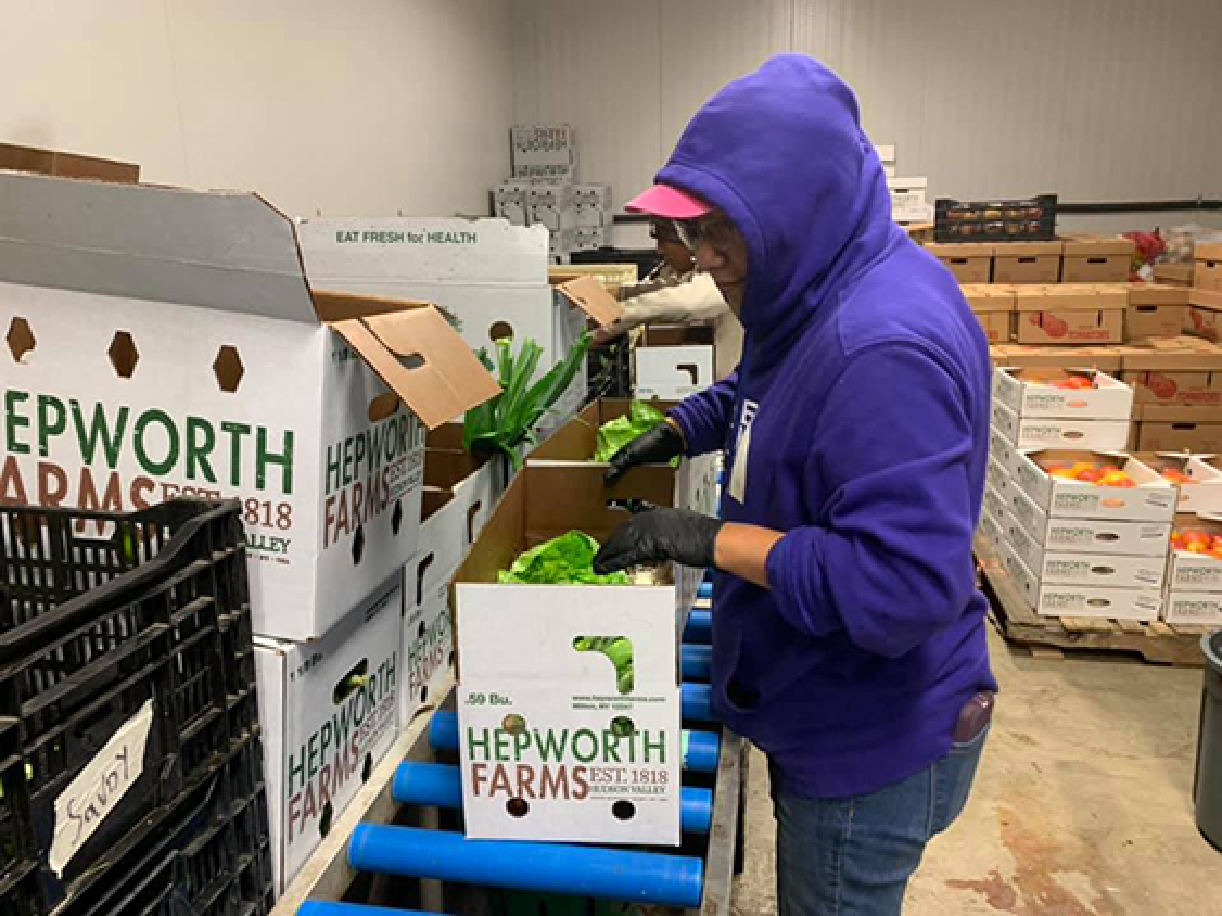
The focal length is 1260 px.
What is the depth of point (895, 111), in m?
6.957
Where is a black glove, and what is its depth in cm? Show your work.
Pixel: (660, 541)
Edges: (595, 556), (719, 528)
Size in pixels = sqrt((719 - 595)**2 + (556 - 528)**2) = 127 px
True size ~ 15.7 cm
Distance from the camera = focal length * true size / size in pixels = 1260 * 15.7 / 127 = 155.8 cm
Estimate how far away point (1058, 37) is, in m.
6.666
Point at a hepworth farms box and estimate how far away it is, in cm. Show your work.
Pixel: (567, 673)
Edges: (558, 465), (571, 838)
Size in pixels = sqrt((571 - 558)**2 + (838 - 465)**2) = 373 px
True size ~ 44.8 cm
Distance from the camera = focal length * true size / size in pixels = 1260 * 44.8 / 373 = 151.3 cm
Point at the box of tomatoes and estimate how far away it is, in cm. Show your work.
Pixel: (1095, 485)
Edges: (1016, 472), (1175, 500)
Size in pixels = sqrt((1175 - 1016)**2 + (500 - 472)**2) = 161 px
True size ~ 41.2 cm
Distance from the camera = focal length * true size / size in pixels = 1260 * 41.2 / 161 = 322.4 cm
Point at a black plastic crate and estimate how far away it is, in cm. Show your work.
Pixel: (997, 220)
Edges: (934, 222), (1055, 218)
Size in pixels = sqrt((1055 - 934)**2 + (222 - 218)**2) = 121 px
True size ~ 47.9 cm
Distance from the camera = focal length * true size / size in pixels = 1260 * 47.9 / 121 = 498.8 cm
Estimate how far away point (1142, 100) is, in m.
6.698
